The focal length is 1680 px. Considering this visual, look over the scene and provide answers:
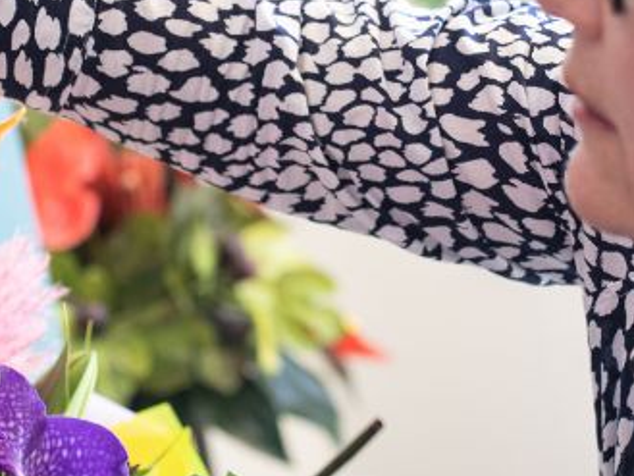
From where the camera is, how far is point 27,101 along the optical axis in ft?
2.65

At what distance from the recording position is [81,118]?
84 cm

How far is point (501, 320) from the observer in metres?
2.64

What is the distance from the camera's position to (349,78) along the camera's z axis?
0.85m

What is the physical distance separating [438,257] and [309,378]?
0.91 m

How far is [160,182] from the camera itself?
1651 mm

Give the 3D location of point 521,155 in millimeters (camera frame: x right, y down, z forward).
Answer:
(102, -42, 846)

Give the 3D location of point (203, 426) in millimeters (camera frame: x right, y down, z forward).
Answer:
(-115, 190, 1698)

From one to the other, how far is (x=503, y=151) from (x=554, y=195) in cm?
4

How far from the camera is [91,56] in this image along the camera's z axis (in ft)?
2.64

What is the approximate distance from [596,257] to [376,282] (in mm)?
1872

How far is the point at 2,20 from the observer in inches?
30.5

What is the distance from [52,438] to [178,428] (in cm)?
17

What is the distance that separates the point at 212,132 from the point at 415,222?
12 cm

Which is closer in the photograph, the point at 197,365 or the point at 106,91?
the point at 106,91

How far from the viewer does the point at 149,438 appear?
2.32ft

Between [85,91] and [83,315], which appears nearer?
[85,91]

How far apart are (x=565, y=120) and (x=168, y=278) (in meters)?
0.86

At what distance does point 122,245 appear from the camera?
1645 millimetres

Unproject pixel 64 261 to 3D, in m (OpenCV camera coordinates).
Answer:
(-0.24, 0.02, 1.62)
